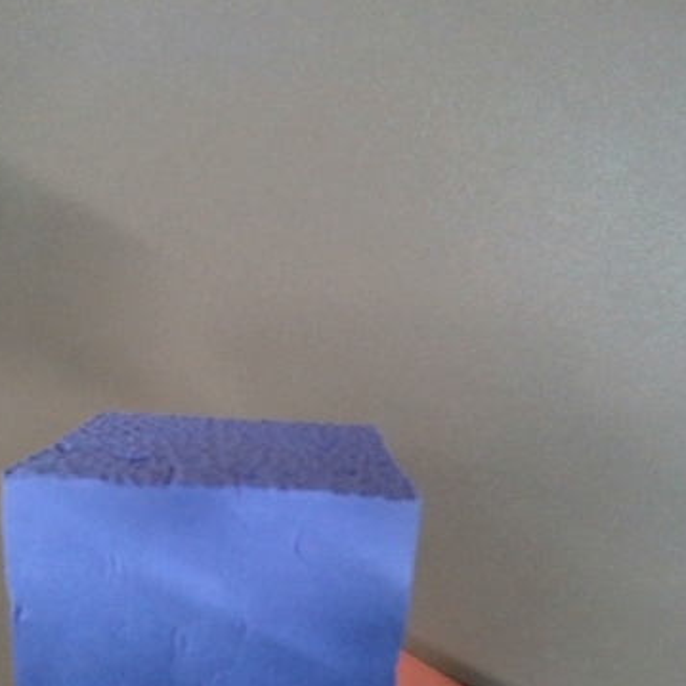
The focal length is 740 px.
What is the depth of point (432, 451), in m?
0.33
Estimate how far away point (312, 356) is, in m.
0.31
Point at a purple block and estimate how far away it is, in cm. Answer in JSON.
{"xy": [213, 570], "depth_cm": 10.4}
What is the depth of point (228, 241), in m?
0.30
